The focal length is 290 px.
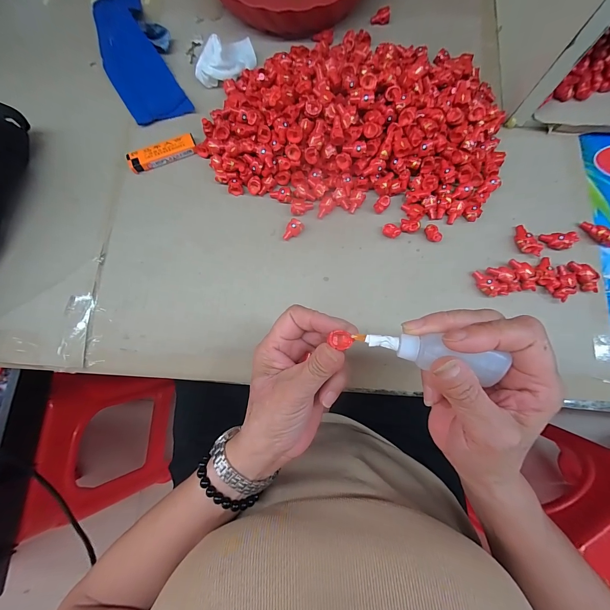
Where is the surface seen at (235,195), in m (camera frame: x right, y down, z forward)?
(-0.082, -0.129, 0.340)

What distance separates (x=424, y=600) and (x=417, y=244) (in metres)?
0.296

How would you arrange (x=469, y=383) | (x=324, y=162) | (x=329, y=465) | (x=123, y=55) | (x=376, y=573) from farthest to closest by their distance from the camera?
(x=123, y=55) → (x=324, y=162) → (x=329, y=465) → (x=376, y=573) → (x=469, y=383)

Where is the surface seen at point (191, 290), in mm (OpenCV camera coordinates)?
(-125, -16, 319)

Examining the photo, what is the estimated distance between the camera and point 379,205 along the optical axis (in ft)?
1.072

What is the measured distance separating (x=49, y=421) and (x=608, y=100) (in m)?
0.977

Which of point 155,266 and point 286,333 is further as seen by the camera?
point 155,266

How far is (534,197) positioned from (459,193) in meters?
0.092

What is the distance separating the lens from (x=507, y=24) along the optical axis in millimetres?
377

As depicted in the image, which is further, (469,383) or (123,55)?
(123,55)

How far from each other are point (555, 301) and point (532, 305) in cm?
2.2

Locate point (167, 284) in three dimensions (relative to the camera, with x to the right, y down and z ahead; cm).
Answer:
(-15.2, -2.3, 31.8)

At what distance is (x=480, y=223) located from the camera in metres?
0.326

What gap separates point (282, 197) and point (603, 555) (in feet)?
2.490

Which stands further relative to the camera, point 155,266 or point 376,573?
point 155,266

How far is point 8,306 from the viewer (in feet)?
1.052

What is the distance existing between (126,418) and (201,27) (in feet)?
3.773

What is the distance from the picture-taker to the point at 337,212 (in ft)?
1.099

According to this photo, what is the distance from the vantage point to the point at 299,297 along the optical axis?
317 mm

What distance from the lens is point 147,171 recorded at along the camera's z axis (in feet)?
1.134

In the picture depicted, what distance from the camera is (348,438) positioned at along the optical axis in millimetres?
347

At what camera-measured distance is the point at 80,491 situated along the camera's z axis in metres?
0.633

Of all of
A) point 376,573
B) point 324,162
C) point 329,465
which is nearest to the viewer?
point 376,573
